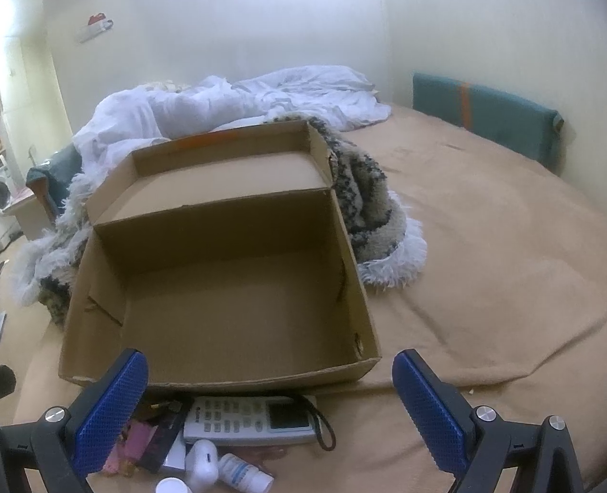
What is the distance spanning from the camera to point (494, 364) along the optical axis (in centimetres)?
26.3

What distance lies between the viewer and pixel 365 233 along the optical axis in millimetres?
401

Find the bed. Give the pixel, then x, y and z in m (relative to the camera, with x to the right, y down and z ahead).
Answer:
[514, 234], at (0.407, -0.032, 0.460)

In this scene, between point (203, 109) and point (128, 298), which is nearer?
point (128, 298)

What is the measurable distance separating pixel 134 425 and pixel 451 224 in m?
0.558

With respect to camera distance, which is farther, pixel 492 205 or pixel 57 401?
pixel 492 205

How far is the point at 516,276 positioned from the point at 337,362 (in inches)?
12.64

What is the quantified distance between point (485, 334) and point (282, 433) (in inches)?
10.32

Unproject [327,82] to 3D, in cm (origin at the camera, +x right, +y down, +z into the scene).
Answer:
(15.3, -92.5, 147.4)

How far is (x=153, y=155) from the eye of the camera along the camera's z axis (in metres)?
0.414

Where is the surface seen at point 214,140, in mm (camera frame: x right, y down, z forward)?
(-134, -167, 424)

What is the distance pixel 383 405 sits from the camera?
0.247 meters

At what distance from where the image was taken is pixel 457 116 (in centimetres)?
116.0

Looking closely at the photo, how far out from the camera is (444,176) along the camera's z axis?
677 mm

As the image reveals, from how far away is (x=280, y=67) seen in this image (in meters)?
1.523

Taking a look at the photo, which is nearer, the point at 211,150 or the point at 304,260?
the point at 304,260

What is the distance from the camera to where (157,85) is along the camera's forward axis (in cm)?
126.5

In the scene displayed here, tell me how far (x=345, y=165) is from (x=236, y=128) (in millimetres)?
176
